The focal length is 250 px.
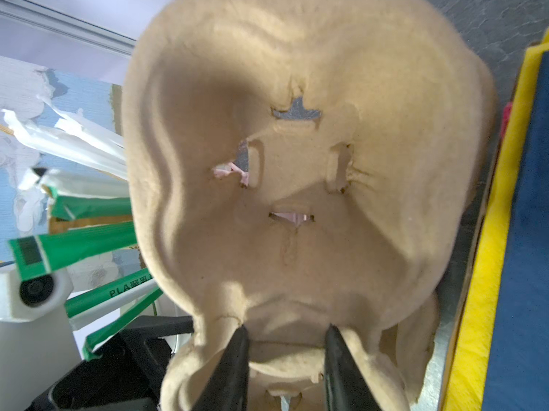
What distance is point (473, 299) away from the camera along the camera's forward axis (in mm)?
115

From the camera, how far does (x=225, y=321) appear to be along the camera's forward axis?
97 mm

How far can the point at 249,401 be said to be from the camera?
0.327ft

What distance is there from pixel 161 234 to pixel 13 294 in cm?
12.6

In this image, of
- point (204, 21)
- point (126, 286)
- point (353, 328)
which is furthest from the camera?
point (126, 286)

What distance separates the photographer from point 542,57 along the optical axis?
0.08m

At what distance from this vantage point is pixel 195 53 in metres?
0.07

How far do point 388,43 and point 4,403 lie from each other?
0.764ft

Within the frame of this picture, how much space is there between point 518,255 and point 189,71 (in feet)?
0.46

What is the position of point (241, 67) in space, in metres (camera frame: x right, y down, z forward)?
(-0.009, -0.037, 0.071)

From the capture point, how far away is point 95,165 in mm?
183

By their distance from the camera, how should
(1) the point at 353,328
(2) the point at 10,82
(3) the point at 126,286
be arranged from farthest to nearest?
(2) the point at 10,82
(3) the point at 126,286
(1) the point at 353,328

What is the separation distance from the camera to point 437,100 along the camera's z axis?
0.06 meters

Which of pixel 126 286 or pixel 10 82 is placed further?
pixel 10 82

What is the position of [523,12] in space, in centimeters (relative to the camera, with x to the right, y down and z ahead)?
(14.2, -10.3, 13.3)

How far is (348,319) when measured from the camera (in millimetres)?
87

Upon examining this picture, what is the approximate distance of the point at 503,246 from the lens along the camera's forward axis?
0.10 m

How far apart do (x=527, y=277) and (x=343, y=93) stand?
0.11 m

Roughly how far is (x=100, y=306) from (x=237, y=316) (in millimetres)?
133

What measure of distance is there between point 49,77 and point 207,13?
0.943 feet

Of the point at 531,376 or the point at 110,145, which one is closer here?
the point at 531,376

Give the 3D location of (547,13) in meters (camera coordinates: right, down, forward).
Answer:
(0.149, -0.098, 0.126)
